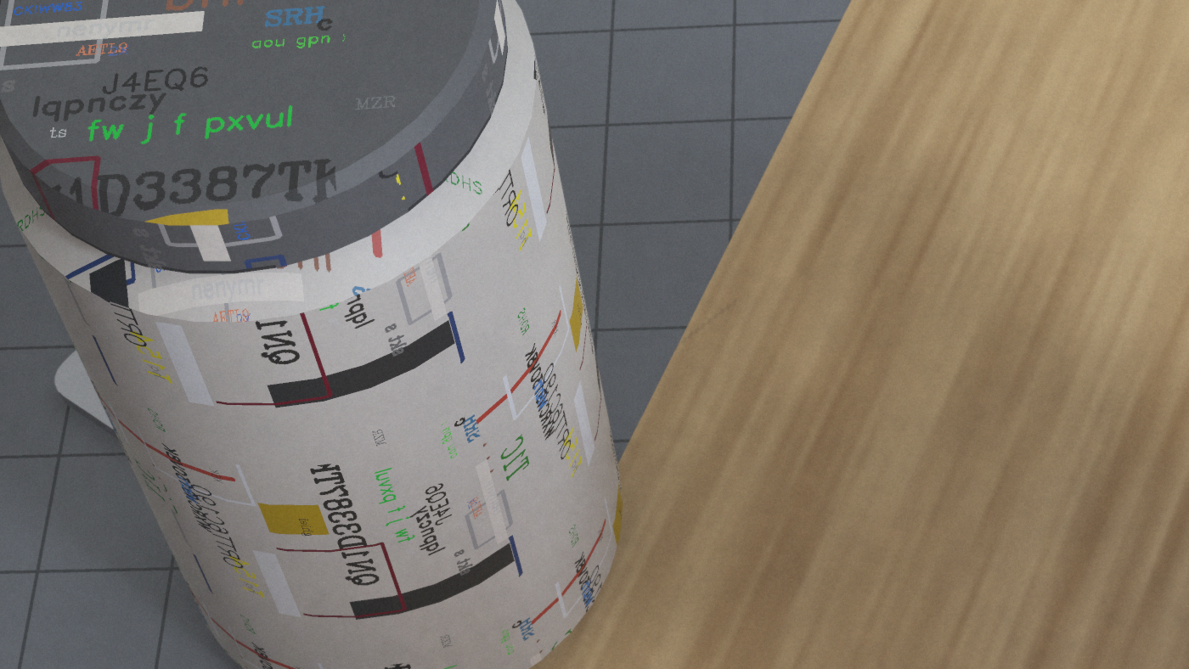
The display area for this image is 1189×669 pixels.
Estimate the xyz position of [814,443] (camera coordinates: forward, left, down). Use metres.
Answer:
(0.505, -0.041, 0.020)

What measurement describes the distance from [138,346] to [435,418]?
0.047m

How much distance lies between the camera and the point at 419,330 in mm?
391

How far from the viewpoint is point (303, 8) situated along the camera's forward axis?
0.384 metres

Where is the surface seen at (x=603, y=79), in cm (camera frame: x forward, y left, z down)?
(56.4, -0.2, -5.3)

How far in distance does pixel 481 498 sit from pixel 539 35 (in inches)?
6.61

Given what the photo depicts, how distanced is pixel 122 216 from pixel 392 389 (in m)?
0.052

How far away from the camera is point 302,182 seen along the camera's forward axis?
1.199ft

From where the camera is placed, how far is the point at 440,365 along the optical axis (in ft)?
1.313

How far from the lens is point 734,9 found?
57.1 centimetres

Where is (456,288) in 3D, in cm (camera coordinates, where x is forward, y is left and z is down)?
(39.1, 2.0, -0.7)

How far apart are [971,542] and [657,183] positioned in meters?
0.105

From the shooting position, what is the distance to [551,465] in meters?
0.443

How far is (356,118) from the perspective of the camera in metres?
0.371

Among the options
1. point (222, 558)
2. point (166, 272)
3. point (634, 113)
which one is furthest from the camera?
point (634, 113)

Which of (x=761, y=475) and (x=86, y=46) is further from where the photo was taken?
(x=761, y=475)

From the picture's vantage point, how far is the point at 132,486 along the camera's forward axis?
20.37 inches

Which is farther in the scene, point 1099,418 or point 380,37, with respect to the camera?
point 1099,418

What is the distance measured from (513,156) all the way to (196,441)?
2.63 inches

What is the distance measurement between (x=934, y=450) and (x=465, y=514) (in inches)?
4.29

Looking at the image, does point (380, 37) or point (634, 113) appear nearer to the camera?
point (380, 37)

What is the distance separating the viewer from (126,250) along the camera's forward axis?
37.5 cm

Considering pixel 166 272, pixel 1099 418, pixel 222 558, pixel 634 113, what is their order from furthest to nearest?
pixel 634 113 → pixel 1099 418 → pixel 222 558 → pixel 166 272
